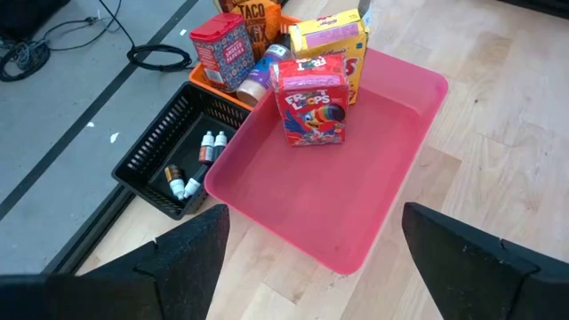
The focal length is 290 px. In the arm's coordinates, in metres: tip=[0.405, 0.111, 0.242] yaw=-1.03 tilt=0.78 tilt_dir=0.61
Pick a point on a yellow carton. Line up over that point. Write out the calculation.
Yellow carton: at (333, 44)
Spot straight below the gripper: (311, 267)
Offset right in the picture ≈ 0.029 m
Offset up in the picture ≈ 0.206 m
Picture right, in the arm's axes = (cos(yaw), sin(yaw)) = (cos(-1.03), sin(-1.03)) = (0.515, -0.857)
Picture up, in the arm's axes = (-sin(yaw), cos(yaw)) = (0.857, 0.515)
Move = offset right × picture right + offset up × picture up = 0.029 × (0.515, -0.857) + 0.206 × (0.857, 0.515) = (0.191, 0.081) m
Goal = tip + move = (0.405, 0.111) + (0.191, 0.081) = (0.596, 0.192) m
Length of the move = √(0.191² + 0.081²) = 0.207 m
Lined up to begin with (within 0.02 m)? 0.207 ≥ 0.02, so no
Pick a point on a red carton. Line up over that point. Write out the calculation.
Red carton: at (310, 98)
Spot straight below the gripper: (311, 267)
Offset right in the picture ≈ 0.004 m
Offset up in the picture ≈ 0.149 m
Picture right, in the arm's axes = (cos(yaw), sin(yaw)) = (cos(-1.03), sin(-1.03)) = (0.515, -0.857)
Picture up, in the arm's axes = (-sin(yaw), cos(yaw)) = (0.857, 0.515)
Move = offset right × picture right + offset up × picture up = 0.004 × (0.515, -0.857) + 0.149 × (0.857, 0.515) = (0.130, 0.073) m
Goal = tip + move = (0.405, 0.111) + (0.130, 0.073) = (0.535, 0.184) m
Length of the move = √(0.130² + 0.073²) = 0.149 m
Lined up to begin with (within 0.02 m)? 0.149 ≥ 0.02, so no
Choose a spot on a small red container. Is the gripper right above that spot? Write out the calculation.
Small red container: at (222, 49)
Spot straight below the gripper: (311, 267)
Offset right in the picture ≈ -0.101 m
Offset up in the picture ≈ 0.249 m
Picture right, in the arm's axes = (cos(yaw), sin(yaw)) = (cos(-1.03), sin(-1.03)) = (0.515, -0.857)
Picture up, in the arm's axes = (-sin(yaw), cos(yaw)) = (0.857, 0.515)
Move = offset right × picture right + offset up × picture up = -0.101 × (0.515, -0.857) + 0.249 × (0.857, 0.515) = (0.161, 0.215) m
Goal = tip + move = (0.405, 0.111) + (0.161, 0.215) = (0.566, 0.326) m
Length of the move = √(0.161² + 0.215²) = 0.269 m
Lined up (within 0.02 m)? 0.269 ≥ 0.02, so no
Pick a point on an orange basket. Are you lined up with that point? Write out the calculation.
Orange basket: at (236, 99)
Spot straight below the gripper: (311, 267)
Offset right in the picture ≈ -0.088 m
Offset up in the picture ≈ 0.194 m
Picture right, in the arm's axes = (cos(yaw), sin(yaw)) = (cos(-1.03), sin(-1.03)) = (0.515, -0.857)
Picture up, in the arm's axes = (-sin(yaw), cos(yaw)) = (0.857, 0.515)
Move = offset right × picture right + offset up × picture up = -0.088 × (0.515, -0.857) + 0.194 × (0.857, 0.515) = (0.121, 0.175) m
Goal = tip + move = (0.405, 0.111) + (0.121, 0.175) = (0.526, 0.286) m
Length of the move = √(0.121² + 0.175²) = 0.213 m
Lined up (within 0.02 m)? 0.213 ≥ 0.02, so no
